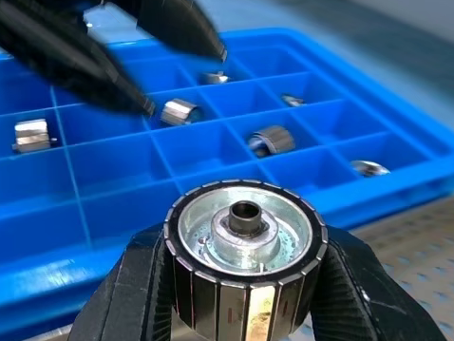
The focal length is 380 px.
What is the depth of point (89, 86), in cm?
13.8
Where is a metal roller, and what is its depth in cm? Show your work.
Position in the image: (246, 242)
Opposite edges: (173, 264), (319, 264)
Size in the image = 319 - 173 = 146 px
Physical size ≈ 3.0 cm
Depth = focal length × physical size / size in the image = 380 × 3.0 / 146 = 7.8 cm
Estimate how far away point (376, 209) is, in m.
0.210
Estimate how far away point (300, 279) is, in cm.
7.3
